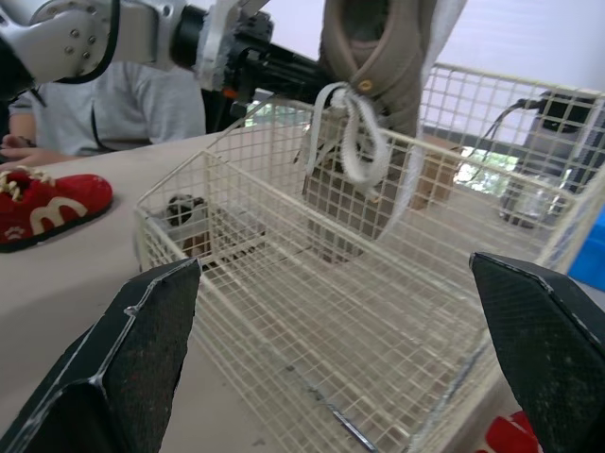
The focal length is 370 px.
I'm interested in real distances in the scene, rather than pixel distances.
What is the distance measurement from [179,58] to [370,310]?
0.257m

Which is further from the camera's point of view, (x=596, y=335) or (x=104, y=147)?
(x=104, y=147)

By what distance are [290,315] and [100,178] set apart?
1.036ft

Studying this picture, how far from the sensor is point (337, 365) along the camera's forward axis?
277 millimetres

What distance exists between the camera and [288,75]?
0.852ft

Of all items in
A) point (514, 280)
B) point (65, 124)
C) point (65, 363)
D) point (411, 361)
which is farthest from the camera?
point (65, 124)

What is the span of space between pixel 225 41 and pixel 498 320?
0.253 m

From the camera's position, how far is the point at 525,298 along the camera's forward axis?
0.250 feet

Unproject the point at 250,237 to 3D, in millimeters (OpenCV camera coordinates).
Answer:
(-51, 10, 385)

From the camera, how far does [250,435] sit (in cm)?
22.6

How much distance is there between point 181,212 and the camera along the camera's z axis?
354 millimetres

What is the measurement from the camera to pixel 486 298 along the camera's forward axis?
94 mm

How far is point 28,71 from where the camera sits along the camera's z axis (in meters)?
0.239

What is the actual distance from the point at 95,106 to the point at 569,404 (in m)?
1.001

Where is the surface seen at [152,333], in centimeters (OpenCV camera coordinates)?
(-2.9, 2.1, 7.2)

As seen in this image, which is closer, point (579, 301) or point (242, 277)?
point (579, 301)

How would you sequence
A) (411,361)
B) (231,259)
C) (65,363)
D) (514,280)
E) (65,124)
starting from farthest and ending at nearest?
(65,124) → (231,259) → (411,361) → (514,280) → (65,363)

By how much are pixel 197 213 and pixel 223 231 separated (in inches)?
1.27

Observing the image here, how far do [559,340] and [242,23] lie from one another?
0.271 m

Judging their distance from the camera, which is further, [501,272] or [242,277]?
[242,277]

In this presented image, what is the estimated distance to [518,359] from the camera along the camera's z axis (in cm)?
7.8

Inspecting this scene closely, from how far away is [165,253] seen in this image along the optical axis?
0.857 feet

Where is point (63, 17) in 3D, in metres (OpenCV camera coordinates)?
(-0.151, -0.135, 0.236)
